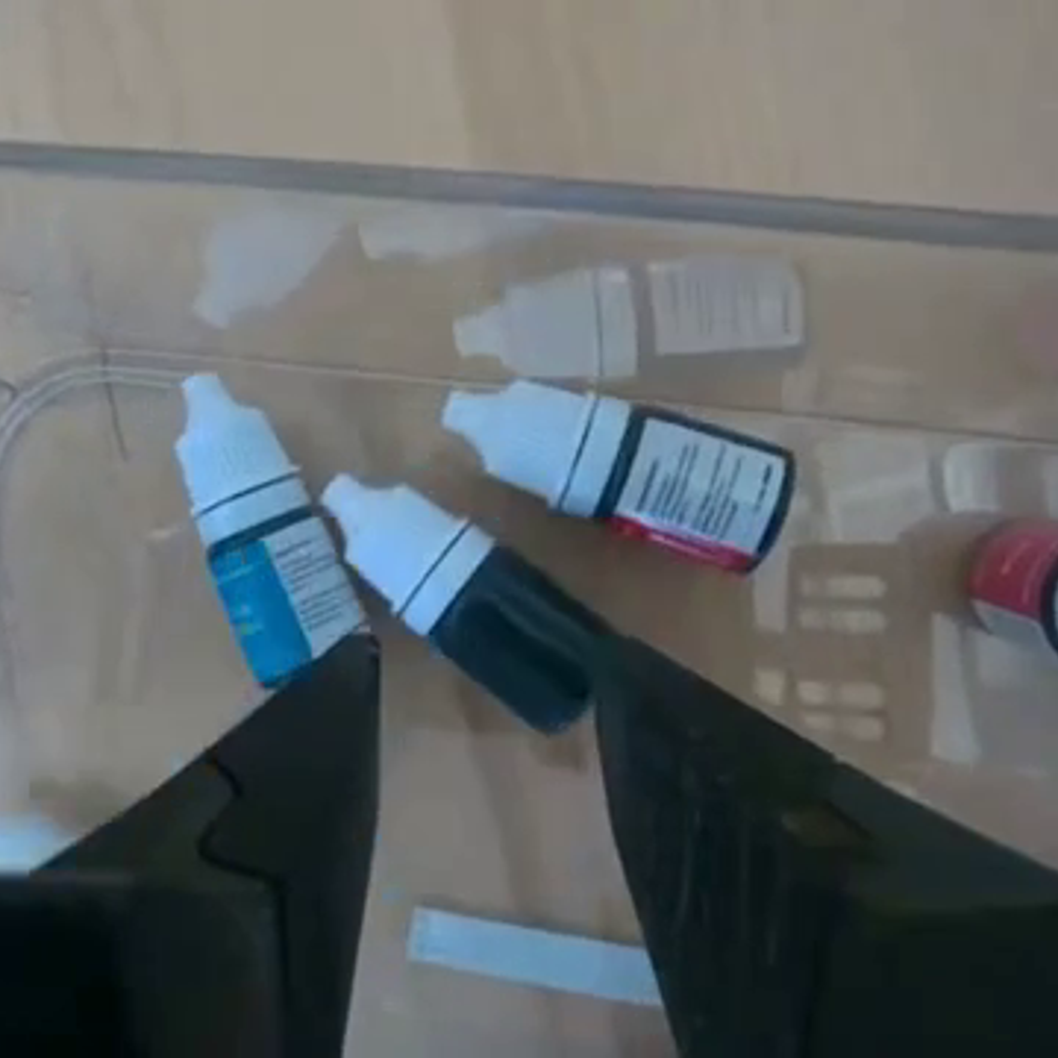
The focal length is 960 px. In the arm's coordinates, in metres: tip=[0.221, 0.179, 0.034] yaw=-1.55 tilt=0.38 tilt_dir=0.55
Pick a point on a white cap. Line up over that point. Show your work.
White cap: pixel (233, 456)
Going straight down, the gripper lands at: (511, 657)
Gap right in the image ~ -0.040 m
Gap up in the image ~ 0.028 m
Image right, in the arm's axes = (cos(yaw), sin(yaw)) = (cos(-1.55), sin(-1.55)) = (0.021, -1.000)
Image up, in the arm's axes = (-sin(yaw), cos(yaw)) = (1.000, 0.021)
Move = gap right * image right + gap up * image up = -0.040 * (0.021, -1.000) + 0.028 * (1.000, 0.021) = (0.027, 0.041) m
New position = tip + move = (0.221, 0.179) + (0.027, 0.041) = (0.248, 0.220) m
Distance to move = sqrt(0.027**2 + 0.041**2) = 0.049 m
Lined up before moving (within 0.02 m)? 0.049 >= 0.02, so no
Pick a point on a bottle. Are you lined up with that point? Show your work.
Bottle: pixel (645, 468)
Going straight down, the gripper lands at: (511, 657)
Gap right in the image ~ 0.018 m
Gap up in the image ~ 0.026 m
Image right, in the arm's axes = (cos(yaw), sin(yaw)) = (cos(-1.55), sin(-1.55)) = (0.021, -1.000)
Image up, in the arm's axes = (-sin(yaw), cos(yaw)) = (1.000, 0.021)
Move = gap right * image right + gap up * image up = 0.018 * (0.021, -1.000) + 0.026 * (1.000, 0.021) = (0.026, -0.017) m
New position = tip + move = (0.221, 0.179) + (0.026, -0.017) = (0.247, 0.162) m
Distance to move = sqrt(0.026**2 + (-0.017)**2) = 0.031 m
Lined up (within 0.02 m)? 0.031 >= 0.02, so no
